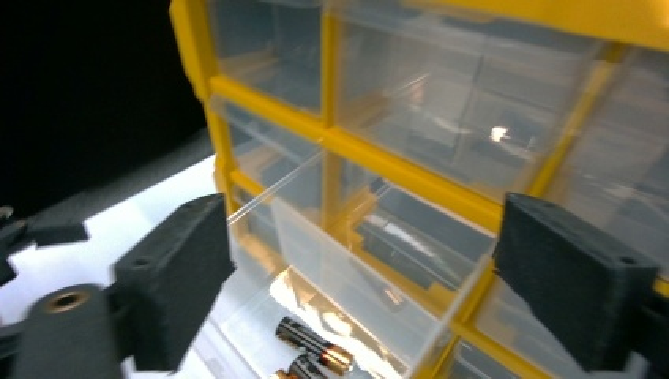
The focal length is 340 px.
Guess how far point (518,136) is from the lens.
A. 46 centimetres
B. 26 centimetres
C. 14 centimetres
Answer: C. 14 centimetres
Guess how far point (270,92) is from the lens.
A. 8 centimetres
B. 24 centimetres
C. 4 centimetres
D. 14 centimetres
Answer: B. 24 centimetres
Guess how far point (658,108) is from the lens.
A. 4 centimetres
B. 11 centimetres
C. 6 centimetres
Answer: B. 11 centimetres
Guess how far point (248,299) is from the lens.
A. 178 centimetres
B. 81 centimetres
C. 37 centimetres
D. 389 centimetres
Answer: C. 37 centimetres
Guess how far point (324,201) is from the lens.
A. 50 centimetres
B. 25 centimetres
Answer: B. 25 centimetres
